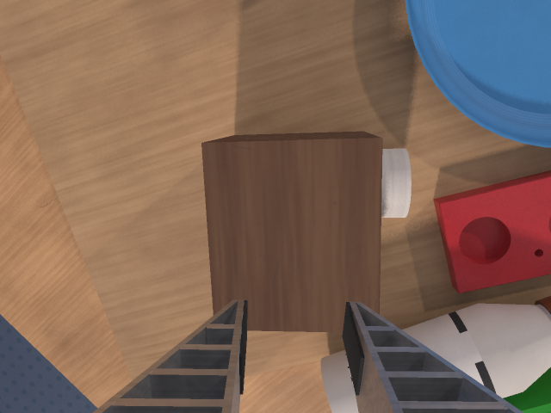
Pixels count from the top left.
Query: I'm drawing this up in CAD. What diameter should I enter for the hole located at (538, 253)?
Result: 0.4 cm
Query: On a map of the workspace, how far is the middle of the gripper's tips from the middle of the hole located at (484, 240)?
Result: 9.5 cm
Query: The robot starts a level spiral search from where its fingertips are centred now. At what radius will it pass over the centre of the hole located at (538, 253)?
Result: 12.3 cm
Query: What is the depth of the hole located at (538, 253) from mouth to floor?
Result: 0.4 cm
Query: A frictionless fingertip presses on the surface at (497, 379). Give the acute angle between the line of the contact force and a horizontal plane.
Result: 88 degrees
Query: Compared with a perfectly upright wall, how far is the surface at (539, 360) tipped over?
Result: 68 degrees
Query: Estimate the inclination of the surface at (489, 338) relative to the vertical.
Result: 44 degrees
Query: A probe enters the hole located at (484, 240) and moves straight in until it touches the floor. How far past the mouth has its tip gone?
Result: 0.8 cm
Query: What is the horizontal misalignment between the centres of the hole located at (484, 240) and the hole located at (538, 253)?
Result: 2.9 cm
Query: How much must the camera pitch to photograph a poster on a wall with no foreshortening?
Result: 77 degrees
